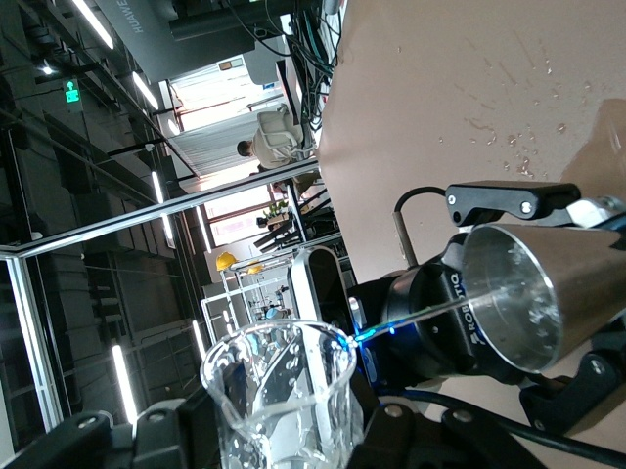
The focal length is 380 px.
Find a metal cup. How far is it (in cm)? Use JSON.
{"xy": [555, 280], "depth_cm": 12.5}
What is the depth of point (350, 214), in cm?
114.8
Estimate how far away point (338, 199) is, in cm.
126.2
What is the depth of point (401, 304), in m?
0.244
